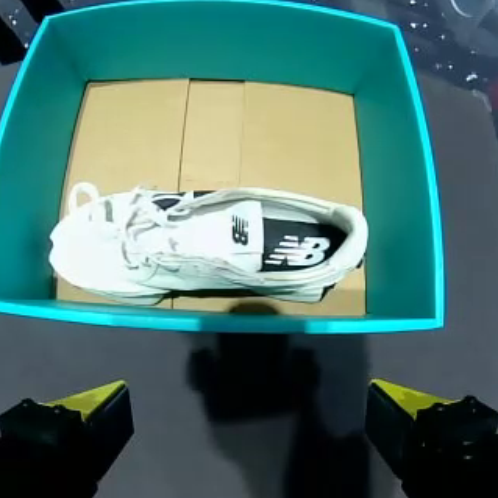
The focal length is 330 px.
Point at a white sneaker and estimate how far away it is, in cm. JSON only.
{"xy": [139, 245], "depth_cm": 25.6}
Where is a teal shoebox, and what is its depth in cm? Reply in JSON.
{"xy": [164, 38], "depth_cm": 28.6}
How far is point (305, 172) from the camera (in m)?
0.36
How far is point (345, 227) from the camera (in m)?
0.26
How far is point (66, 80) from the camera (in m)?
0.30
